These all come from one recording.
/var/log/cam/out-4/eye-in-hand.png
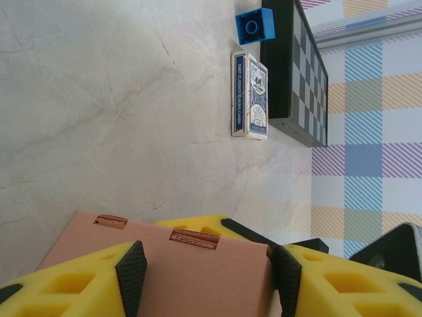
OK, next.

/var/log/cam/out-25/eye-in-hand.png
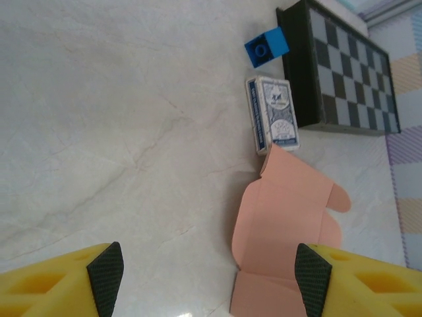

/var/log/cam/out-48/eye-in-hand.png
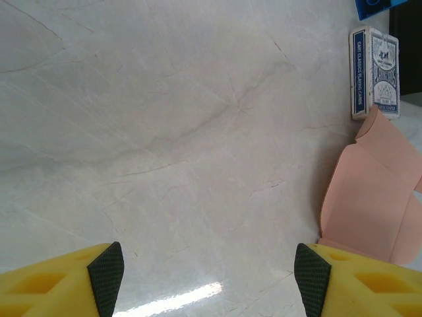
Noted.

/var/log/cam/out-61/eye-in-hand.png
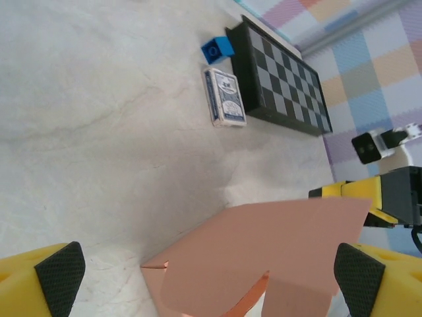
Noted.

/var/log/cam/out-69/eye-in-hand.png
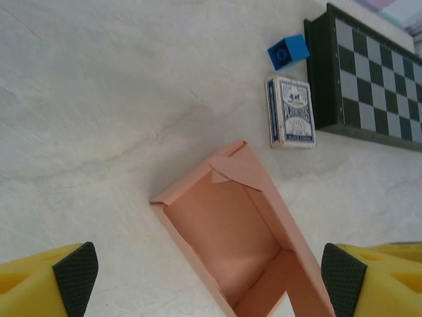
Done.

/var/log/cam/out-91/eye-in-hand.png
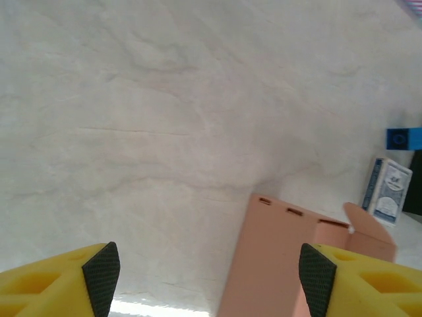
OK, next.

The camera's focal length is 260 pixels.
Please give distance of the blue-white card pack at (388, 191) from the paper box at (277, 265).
about 0.240 m
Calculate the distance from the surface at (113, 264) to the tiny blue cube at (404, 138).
about 0.423 m
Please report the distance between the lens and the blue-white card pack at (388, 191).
about 0.367 m
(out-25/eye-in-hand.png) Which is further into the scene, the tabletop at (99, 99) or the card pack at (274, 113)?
the card pack
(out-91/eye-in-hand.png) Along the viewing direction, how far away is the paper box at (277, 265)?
about 0.238 m
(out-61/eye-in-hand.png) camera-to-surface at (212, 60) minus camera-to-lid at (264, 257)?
about 0.242 m
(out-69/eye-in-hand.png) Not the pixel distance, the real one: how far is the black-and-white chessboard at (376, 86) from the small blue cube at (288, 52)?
about 0.181 m
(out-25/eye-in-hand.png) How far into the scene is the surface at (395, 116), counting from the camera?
about 0.549 m
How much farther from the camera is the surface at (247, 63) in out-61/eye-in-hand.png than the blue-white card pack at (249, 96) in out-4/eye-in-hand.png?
0.179 m
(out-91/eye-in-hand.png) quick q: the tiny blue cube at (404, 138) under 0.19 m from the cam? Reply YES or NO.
NO
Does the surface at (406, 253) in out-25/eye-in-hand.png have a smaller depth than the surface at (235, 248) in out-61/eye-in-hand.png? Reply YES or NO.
NO
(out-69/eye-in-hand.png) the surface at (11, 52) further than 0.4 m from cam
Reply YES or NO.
NO
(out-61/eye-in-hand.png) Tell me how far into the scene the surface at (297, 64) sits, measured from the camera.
about 0.624 m
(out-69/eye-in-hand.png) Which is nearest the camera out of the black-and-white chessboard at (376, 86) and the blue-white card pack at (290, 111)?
the blue-white card pack
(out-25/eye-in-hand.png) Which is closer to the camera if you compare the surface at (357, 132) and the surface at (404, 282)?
the surface at (404, 282)
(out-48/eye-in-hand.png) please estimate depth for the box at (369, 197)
about 0.278 m
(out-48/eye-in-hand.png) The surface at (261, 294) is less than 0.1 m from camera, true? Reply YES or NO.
NO
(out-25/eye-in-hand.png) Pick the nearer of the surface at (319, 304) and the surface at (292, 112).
the surface at (319, 304)
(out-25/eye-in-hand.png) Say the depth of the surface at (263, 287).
about 0.256 m
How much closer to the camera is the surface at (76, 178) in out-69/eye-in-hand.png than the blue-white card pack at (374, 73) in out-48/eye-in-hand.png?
0.045 m
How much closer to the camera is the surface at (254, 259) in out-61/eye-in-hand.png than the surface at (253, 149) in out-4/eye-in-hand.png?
0.153 m
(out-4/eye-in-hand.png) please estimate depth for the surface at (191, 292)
about 0.089 m
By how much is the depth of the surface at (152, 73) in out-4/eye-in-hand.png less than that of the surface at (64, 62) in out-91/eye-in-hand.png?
0.041 m
